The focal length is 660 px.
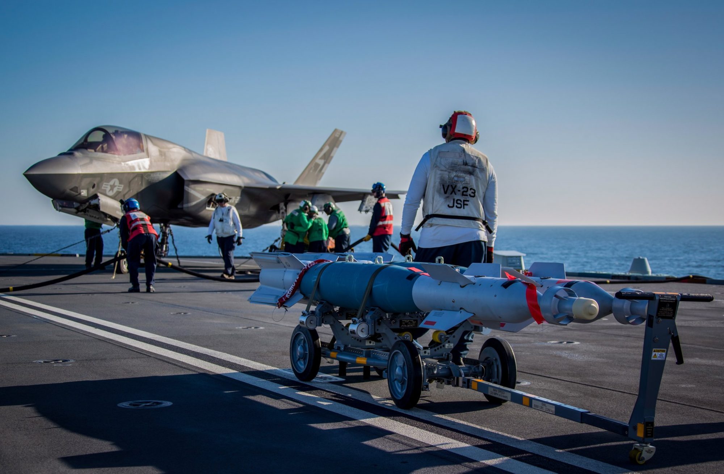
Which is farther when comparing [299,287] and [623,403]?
[299,287]

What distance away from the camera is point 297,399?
524 centimetres

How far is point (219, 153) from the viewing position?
94.5 feet

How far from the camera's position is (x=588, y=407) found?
4996 mm

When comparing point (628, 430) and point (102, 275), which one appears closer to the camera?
point (628, 430)

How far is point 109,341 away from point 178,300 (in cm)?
513

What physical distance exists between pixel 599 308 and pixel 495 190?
2.46m

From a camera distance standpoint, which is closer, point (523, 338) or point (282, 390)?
point (282, 390)

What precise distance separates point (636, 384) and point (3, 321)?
847 centimetres

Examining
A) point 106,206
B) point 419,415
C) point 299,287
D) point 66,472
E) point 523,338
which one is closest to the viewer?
point 66,472

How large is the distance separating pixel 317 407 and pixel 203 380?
1.36 metres

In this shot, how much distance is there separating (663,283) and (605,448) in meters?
16.1

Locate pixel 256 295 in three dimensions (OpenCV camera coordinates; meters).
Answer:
(-1.12, 0.63, 6.98)

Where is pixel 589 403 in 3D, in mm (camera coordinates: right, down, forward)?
(1778, 1302, 5145)

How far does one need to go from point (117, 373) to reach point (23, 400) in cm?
108

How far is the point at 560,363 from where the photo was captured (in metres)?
6.97

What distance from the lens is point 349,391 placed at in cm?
560

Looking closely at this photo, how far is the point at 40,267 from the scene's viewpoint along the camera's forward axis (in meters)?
21.2

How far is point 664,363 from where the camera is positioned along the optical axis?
361 centimetres

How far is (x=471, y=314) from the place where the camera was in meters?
4.69

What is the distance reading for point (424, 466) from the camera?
3678mm

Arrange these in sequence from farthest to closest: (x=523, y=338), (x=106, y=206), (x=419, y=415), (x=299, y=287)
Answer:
(x=106, y=206) → (x=523, y=338) → (x=299, y=287) → (x=419, y=415)

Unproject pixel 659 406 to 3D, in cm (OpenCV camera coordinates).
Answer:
(232, 132, 512)
